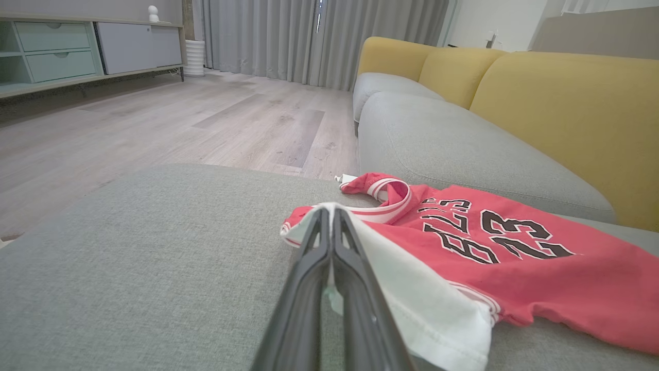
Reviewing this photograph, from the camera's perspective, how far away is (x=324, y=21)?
3.046m

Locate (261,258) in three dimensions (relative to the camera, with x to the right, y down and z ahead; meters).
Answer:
(-0.057, 0.054, 0.214)

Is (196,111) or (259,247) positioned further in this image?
(196,111)

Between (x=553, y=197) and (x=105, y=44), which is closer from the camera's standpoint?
(x=553, y=197)

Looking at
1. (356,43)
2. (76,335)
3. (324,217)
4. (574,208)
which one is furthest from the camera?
(356,43)

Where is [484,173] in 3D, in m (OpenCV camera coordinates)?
(0.348, -0.051, 0.555)

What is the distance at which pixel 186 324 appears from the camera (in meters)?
0.159

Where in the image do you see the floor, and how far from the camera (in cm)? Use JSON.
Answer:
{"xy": [154, 123], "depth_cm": 142.9}

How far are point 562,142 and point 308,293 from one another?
3.514 feet

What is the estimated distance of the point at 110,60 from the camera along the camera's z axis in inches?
63.64

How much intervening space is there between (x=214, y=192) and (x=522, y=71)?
1349mm

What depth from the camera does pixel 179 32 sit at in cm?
226.5

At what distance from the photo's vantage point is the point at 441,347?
125 mm

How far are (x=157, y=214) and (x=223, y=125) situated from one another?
145.8cm

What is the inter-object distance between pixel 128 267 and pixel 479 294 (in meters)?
0.262

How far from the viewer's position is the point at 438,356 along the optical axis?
0.124 m

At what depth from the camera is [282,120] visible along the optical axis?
6.064 feet

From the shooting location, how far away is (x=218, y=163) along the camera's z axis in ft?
3.765
